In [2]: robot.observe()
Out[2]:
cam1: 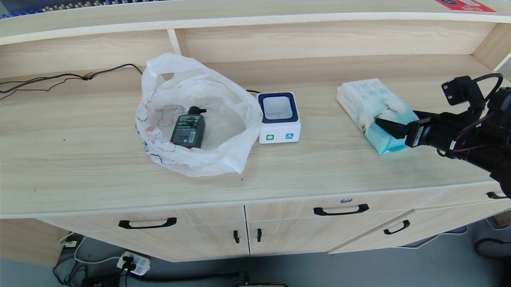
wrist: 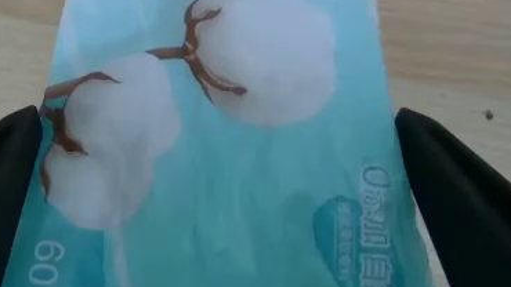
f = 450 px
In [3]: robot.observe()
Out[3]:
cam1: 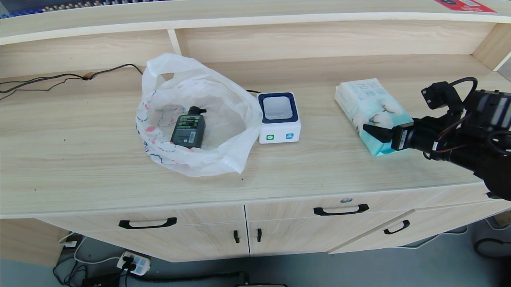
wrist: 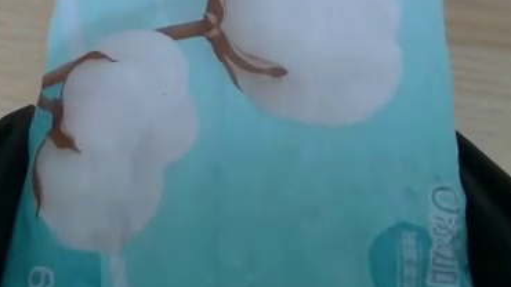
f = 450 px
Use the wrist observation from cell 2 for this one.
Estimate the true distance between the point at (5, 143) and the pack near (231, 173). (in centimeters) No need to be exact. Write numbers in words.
Five centimetres.
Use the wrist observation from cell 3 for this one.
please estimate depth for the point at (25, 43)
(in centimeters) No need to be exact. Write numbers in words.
Seventeen centimetres.
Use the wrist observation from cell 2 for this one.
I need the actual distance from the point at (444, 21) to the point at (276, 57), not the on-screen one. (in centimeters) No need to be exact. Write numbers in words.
Thirteen centimetres.
